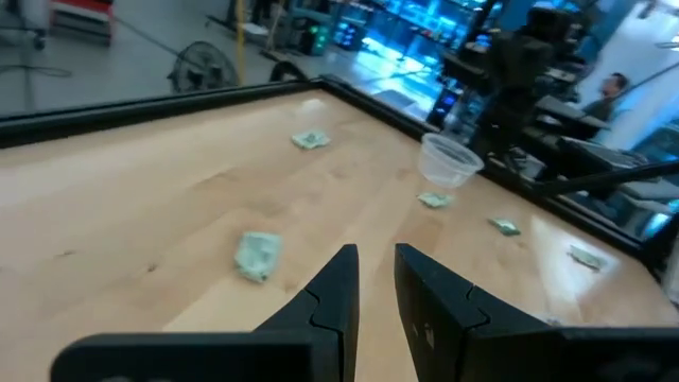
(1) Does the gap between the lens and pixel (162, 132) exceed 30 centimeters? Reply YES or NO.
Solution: YES
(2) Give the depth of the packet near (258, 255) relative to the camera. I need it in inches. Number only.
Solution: 11.0
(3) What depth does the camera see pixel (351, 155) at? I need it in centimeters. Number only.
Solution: 52.5
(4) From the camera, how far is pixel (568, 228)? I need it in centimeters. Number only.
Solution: 62.3
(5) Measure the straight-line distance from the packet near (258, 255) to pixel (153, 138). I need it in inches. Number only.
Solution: 7.5
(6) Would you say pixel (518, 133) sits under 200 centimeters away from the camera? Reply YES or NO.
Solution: YES
